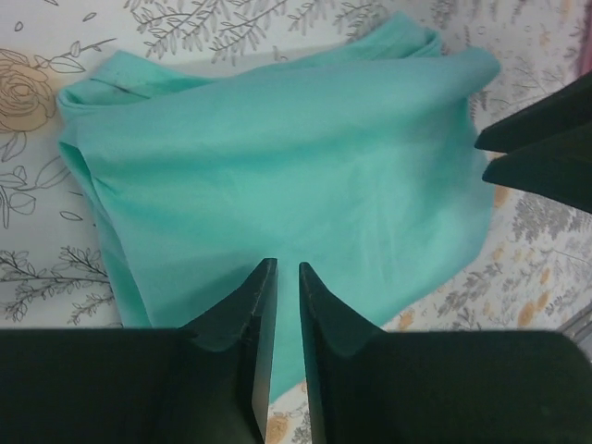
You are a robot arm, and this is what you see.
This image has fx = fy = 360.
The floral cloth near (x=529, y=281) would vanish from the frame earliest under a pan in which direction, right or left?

Left

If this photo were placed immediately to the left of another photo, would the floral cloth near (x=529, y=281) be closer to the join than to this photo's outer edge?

Yes

